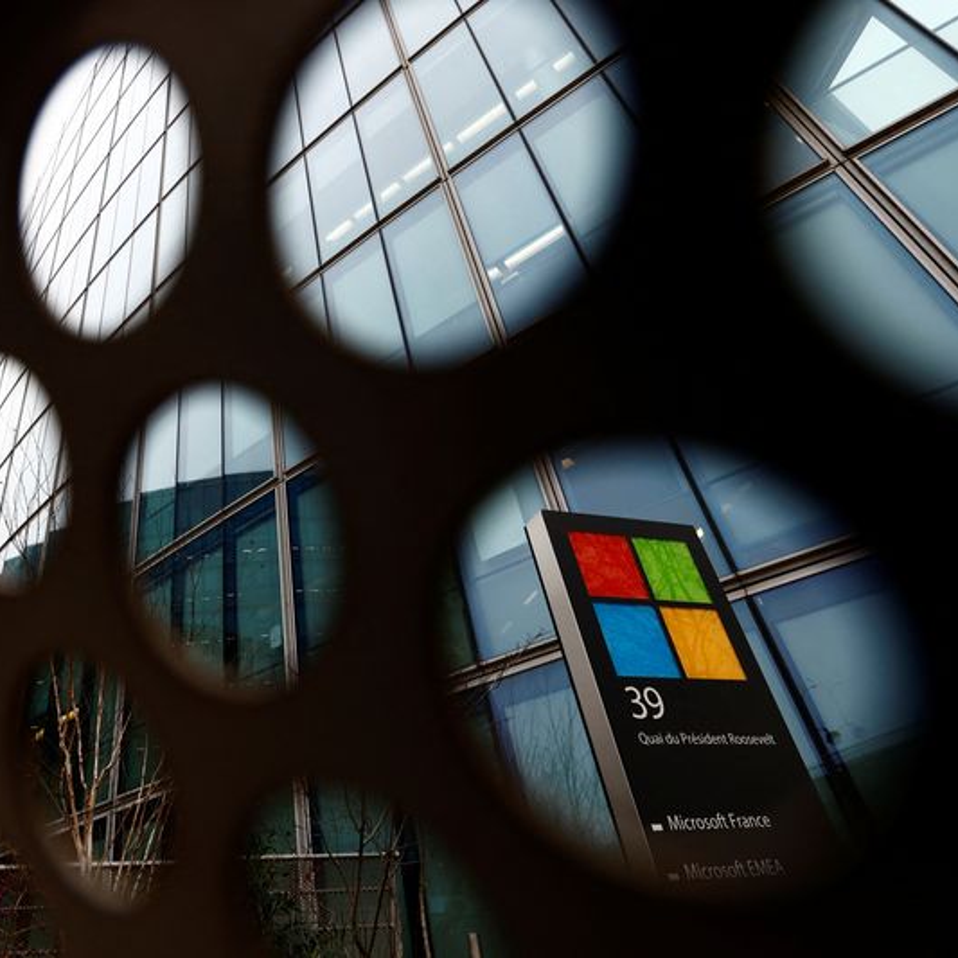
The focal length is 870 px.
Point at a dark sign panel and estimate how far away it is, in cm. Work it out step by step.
Location: (678, 710)
Opposite edges: (585, 516), (771, 894)
Span in pixels = sqrt((771 - 585)**2 + (894 - 516)**2) = 421 px
True span ~ 140.0 cm
Distance = focal length * true span / span in pixels = 870 * 140.0 / 421 = 289.3 cm
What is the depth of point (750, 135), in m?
0.869
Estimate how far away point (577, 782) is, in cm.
429.3
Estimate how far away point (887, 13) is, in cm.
424.4
